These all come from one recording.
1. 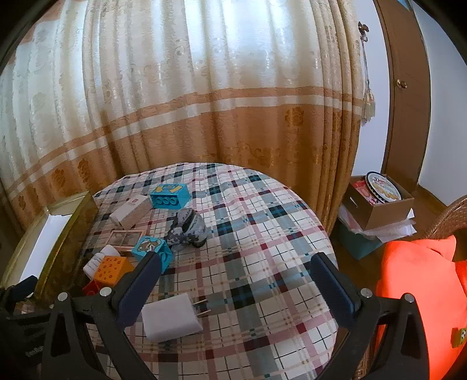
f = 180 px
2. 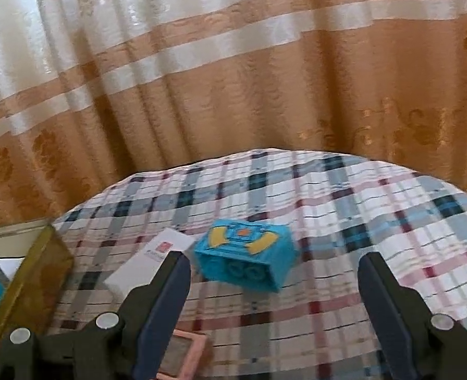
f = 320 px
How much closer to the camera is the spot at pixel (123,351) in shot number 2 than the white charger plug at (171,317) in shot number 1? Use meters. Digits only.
0.057

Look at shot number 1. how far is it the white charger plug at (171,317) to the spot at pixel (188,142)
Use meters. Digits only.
0.447

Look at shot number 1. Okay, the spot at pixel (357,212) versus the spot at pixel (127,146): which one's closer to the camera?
spot at pixel (127,146)

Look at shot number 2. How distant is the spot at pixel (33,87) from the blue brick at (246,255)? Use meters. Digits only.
0.493

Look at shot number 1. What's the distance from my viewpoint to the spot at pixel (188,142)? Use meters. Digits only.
0.475

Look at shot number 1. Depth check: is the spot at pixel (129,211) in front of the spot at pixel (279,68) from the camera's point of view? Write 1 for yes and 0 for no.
1

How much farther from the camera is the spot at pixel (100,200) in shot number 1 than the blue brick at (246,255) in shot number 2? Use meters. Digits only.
0.147

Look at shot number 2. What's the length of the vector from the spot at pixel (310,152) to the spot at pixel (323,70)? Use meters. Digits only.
0.144

